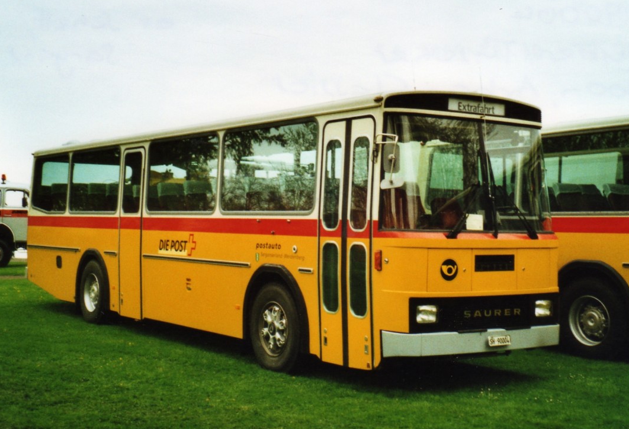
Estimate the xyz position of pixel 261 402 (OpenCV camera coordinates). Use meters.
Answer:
(-0.49, 1.72, 7.68)

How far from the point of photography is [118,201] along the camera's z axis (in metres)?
12.9

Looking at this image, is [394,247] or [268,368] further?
[268,368]

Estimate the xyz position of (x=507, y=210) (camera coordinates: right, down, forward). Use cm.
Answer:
(195, -4, 843)

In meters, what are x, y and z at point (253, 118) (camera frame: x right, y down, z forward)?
(-0.74, -1.15, 10.05)

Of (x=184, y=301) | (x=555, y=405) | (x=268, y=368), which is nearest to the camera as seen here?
(x=555, y=405)

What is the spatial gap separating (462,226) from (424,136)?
94 cm

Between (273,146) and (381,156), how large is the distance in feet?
6.88

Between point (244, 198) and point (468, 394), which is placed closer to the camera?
point (468, 394)

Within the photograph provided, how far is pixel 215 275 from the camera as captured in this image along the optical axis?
1048cm

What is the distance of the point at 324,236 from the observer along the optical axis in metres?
8.67

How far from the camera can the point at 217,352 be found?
10761 mm

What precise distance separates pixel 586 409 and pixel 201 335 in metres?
6.38

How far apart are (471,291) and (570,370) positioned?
91.3 inches

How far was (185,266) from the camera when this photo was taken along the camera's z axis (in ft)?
36.5

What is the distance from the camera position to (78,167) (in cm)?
1434

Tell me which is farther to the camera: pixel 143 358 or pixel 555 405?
pixel 143 358

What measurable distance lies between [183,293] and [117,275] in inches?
81.8

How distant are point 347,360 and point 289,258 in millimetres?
1422

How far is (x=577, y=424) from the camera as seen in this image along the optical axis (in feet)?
23.0

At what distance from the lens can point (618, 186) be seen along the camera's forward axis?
33.5 feet

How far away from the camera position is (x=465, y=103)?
8.32 meters

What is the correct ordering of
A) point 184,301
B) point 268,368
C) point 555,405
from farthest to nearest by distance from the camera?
point 184,301 > point 268,368 > point 555,405
